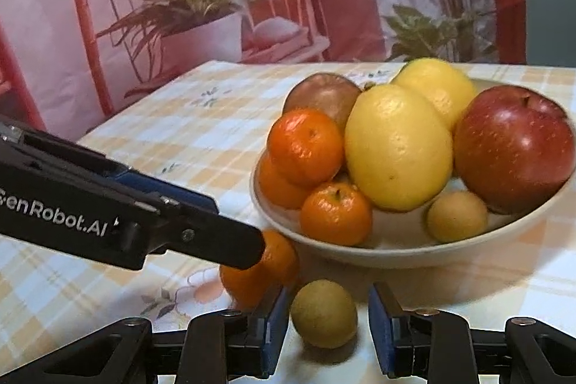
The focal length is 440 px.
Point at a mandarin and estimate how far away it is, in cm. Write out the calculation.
Pixel: (262, 267)
Opposite edges: (226, 291), (293, 247)
Apparent size = √((293 - 226)² + (291 - 247)²) = 80 px
Physical size ≈ 3.8 cm
Distance from the camera = focal length × physical size / apparent size = 440 × 3.8 / 80 = 20.9 cm
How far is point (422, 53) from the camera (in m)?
0.862
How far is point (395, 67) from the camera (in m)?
0.456
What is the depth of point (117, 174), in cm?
18.5
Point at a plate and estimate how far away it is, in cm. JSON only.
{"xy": [406, 256], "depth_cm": 17.4}
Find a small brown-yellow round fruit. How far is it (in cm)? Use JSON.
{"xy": [324, 313], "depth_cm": 14.6}
